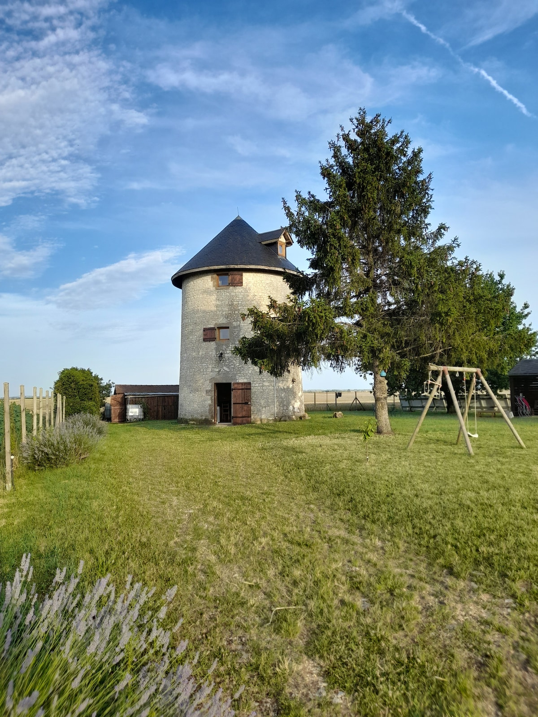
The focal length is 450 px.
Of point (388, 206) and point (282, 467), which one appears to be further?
point (388, 206)

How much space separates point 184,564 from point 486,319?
13.5 m

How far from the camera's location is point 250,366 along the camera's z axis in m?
22.9

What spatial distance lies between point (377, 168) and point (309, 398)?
106 ft

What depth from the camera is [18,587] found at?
238 centimetres

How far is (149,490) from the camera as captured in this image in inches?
318

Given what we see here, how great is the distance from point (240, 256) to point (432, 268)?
1152cm

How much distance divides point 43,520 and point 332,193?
13.3m

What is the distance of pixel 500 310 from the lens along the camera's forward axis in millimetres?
14898

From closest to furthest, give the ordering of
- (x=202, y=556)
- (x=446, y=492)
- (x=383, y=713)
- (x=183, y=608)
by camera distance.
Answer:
(x=383, y=713)
(x=183, y=608)
(x=202, y=556)
(x=446, y=492)

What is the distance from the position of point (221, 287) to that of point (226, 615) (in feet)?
67.6

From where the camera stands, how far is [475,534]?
524 centimetres

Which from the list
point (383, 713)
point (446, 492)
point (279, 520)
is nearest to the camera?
point (383, 713)

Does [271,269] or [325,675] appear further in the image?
[271,269]

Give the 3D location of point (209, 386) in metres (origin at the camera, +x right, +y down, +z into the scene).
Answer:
(-3.04, 1.41, 23.11)

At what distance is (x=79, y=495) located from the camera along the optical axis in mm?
7566

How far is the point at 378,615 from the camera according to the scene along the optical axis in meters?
3.62

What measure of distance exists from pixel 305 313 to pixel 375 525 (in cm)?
870

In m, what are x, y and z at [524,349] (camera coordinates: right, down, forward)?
(8.69, -0.31, 15.34)

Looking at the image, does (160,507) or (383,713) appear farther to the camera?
(160,507)

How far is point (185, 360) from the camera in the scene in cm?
2398

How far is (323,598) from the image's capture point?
154 inches

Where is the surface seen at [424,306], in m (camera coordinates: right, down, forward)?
(5.03, -1.69, 14.62)
